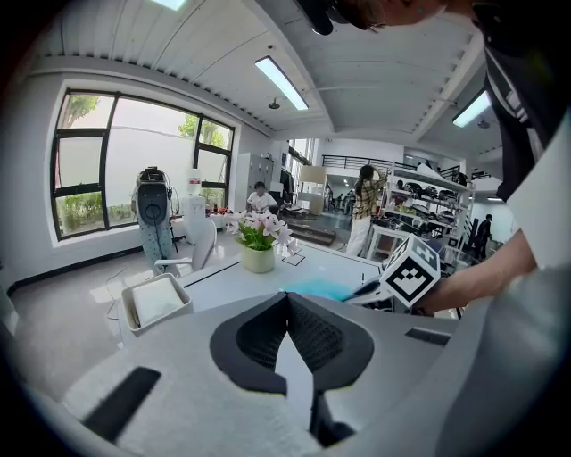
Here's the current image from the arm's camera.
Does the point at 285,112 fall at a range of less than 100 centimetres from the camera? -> No.
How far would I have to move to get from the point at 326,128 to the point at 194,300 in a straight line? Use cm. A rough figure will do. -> 392 centimetres.
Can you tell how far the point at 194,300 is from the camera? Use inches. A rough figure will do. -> 11 inches.
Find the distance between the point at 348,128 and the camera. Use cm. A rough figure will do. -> 267 centimetres.
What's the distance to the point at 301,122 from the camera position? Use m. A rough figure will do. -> 2.98 metres.
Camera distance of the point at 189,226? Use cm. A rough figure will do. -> 205 centimetres.
